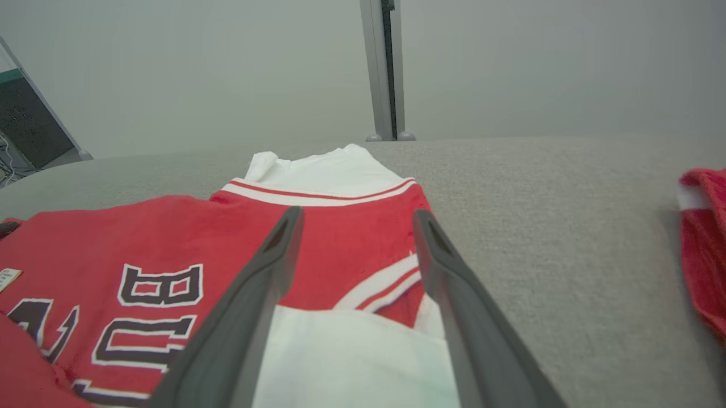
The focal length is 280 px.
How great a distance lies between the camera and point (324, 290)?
0.469 ft

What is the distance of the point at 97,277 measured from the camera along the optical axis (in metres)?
0.170

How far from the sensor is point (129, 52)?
611 mm

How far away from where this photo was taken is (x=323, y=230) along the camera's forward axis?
0.179m

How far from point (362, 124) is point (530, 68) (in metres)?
0.325

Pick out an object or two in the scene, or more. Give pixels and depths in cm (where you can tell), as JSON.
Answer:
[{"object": "red garment", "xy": [703, 244]}, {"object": "folded-in white sleeve", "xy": [351, 363]}, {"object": "metal post", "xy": [381, 68], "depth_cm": 53.0}]

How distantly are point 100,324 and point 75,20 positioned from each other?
2.681 ft

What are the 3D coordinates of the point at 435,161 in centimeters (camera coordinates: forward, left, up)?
(25.4, -6.7, 3.6)

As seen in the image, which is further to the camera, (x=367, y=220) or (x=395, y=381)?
(x=367, y=220)

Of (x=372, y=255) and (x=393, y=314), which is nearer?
(x=393, y=314)

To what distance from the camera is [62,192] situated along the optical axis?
33.9cm

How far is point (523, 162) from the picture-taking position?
0.236 metres

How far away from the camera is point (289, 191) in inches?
8.52

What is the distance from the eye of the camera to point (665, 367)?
3.94 inches

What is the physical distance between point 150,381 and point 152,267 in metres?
0.074

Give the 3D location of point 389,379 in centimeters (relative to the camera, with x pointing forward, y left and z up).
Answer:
(10.5, -1.1, -6.7)

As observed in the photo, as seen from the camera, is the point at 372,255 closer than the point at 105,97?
Yes

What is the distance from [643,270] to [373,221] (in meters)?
0.143
